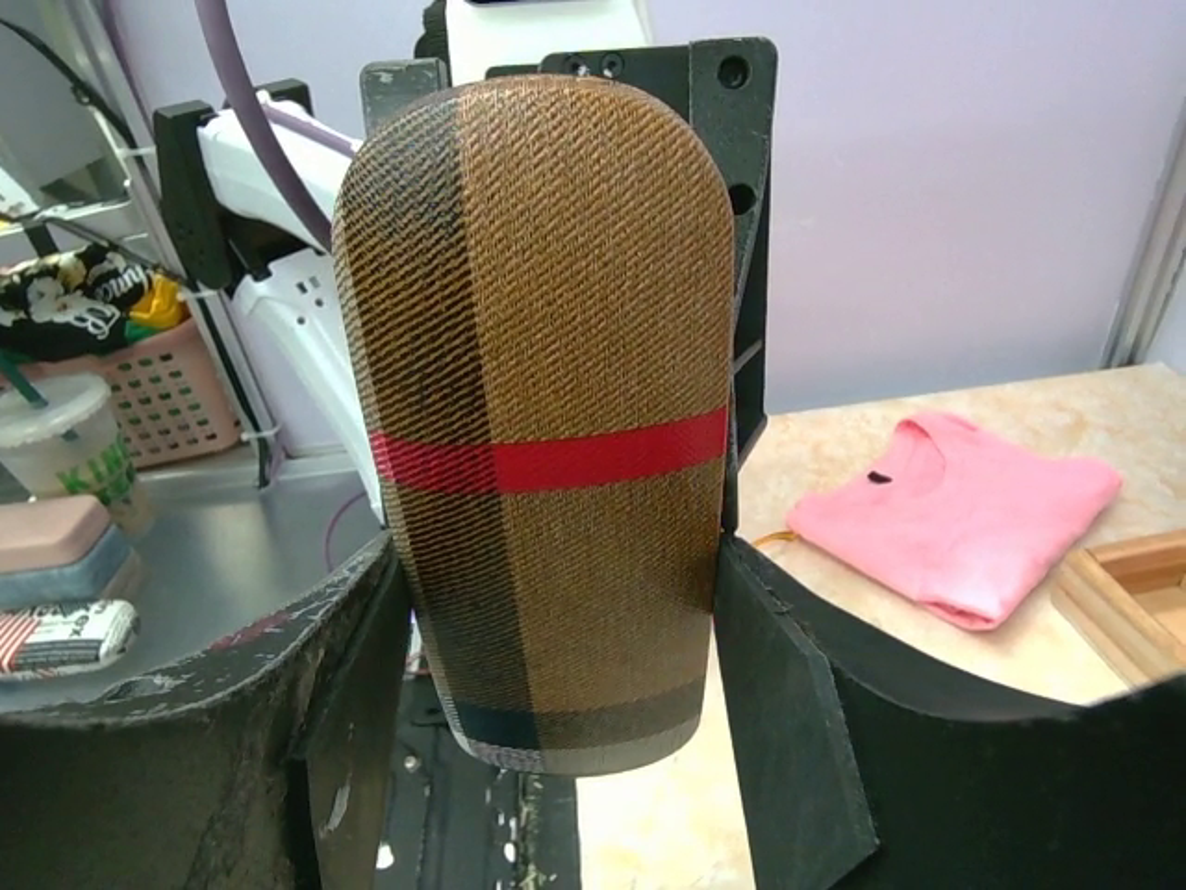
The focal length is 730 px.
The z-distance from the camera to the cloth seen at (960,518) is 0.628 metres.
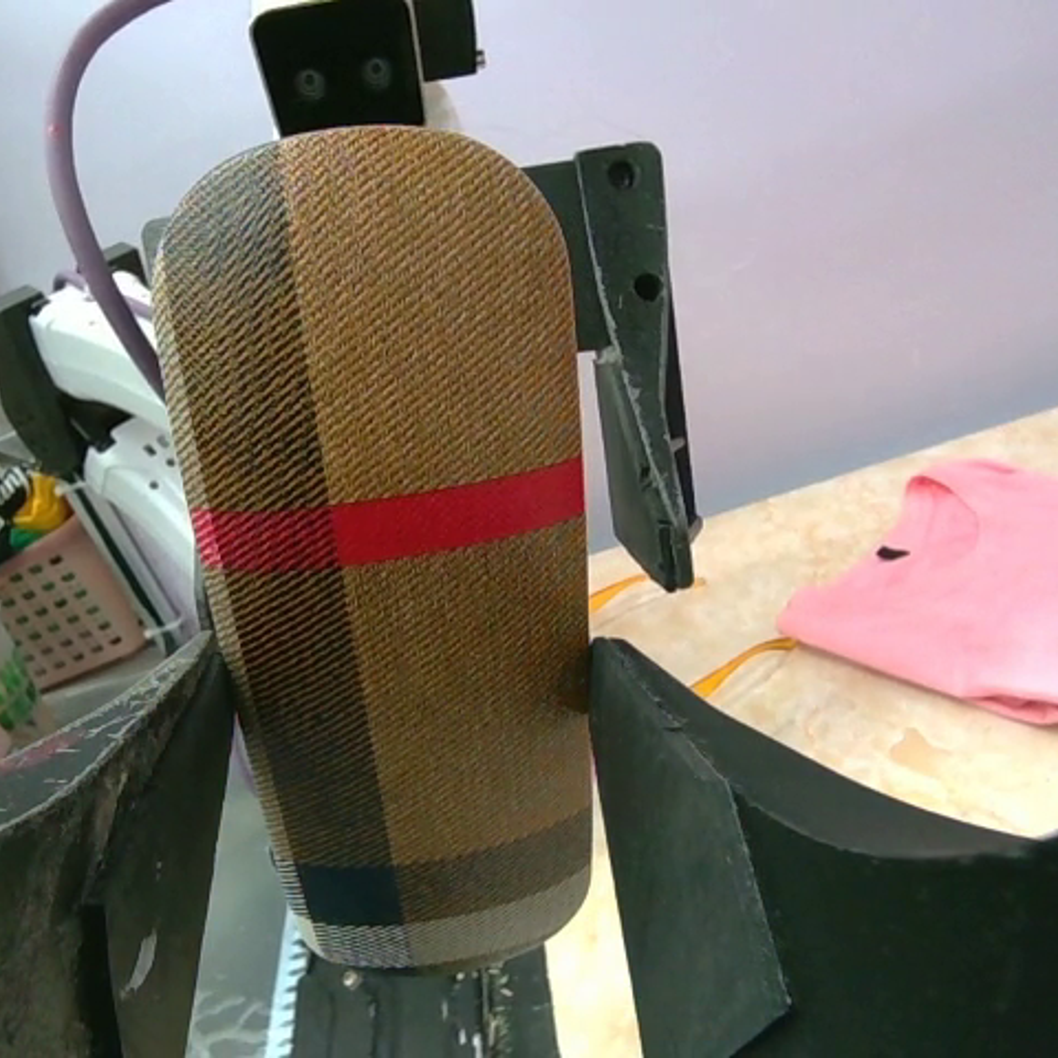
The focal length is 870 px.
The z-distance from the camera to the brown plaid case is 0.116 metres.
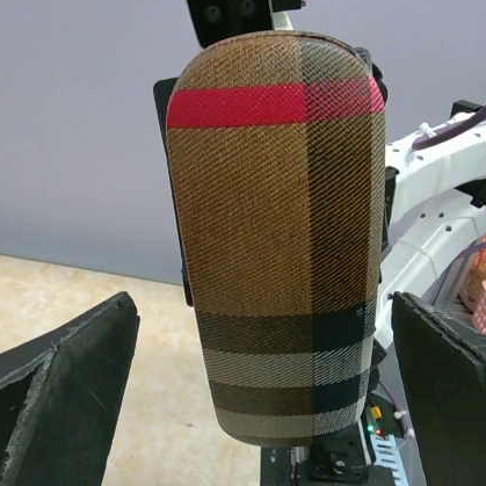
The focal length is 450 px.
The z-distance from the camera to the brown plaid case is 0.113 metres.
